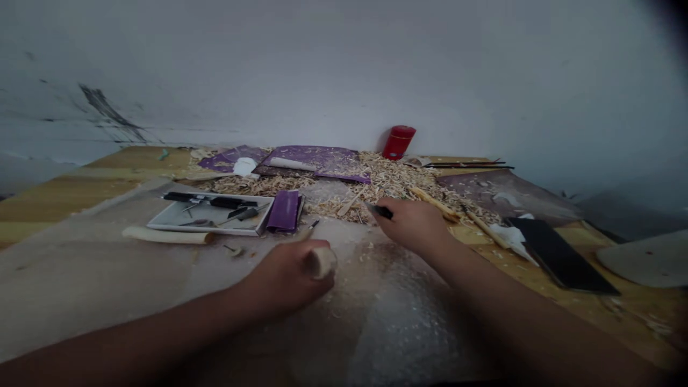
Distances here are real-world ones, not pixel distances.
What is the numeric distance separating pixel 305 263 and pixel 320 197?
0.23m

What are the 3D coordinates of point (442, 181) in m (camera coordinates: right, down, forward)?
(0.281, -0.038, 0.453)

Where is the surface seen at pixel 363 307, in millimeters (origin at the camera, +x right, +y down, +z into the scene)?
(31, 191, 208)

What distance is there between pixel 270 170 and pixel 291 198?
136mm

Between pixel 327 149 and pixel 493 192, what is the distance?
19.51 inches

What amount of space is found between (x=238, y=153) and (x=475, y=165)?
2.439ft

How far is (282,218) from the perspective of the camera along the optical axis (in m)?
0.29

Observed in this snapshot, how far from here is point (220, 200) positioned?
13.20 inches

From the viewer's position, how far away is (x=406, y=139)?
491 millimetres

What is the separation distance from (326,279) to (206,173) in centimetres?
46.5

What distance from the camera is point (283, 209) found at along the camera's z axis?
308mm

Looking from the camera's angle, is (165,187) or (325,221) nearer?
(325,221)

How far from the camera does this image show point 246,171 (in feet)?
1.38

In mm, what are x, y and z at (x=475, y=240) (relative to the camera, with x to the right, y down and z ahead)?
(257, 122, 315)

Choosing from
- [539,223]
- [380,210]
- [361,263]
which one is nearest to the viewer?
[380,210]

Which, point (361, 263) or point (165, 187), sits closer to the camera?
point (361, 263)

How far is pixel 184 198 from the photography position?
316 mm

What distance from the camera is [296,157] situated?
1.604ft

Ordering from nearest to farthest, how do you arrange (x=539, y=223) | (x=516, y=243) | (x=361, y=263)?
(x=361, y=263)
(x=516, y=243)
(x=539, y=223)

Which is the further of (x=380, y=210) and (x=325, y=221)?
(x=325, y=221)

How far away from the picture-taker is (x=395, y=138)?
49.7cm

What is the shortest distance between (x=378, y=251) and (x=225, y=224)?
272mm

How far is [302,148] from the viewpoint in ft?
1.79
